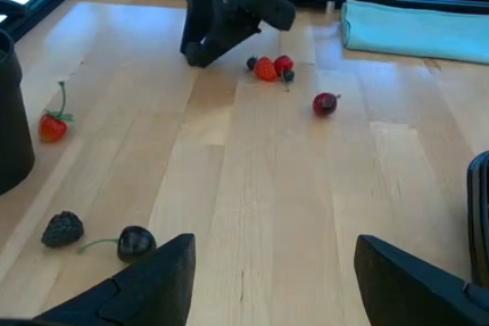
The blackberry at <63, 233> less wide than 0.5 inches? No.
What depth does the camera see the green stem at <108, 240> at? I need it in inches. Digits only. 10.1
Depth of the blackberry at <63, 233> from the viewer? I need it in inches. Digits only. 9.7
In three-dimensional space, how far apart are the green stem at <108, 240> and the blackberry at <63, 233>? I need it in inches. Digits only. 1.2
Next, the distance between the small strawberry at <52, 122> and the pale teal rectangular sheet at <404, 31>. I need it in inches. Digits only. 17.9
Which one is less deep in the scene, the pale teal rectangular sheet at <404, 31> or the small strawberry at <52, 122>? small strawberry
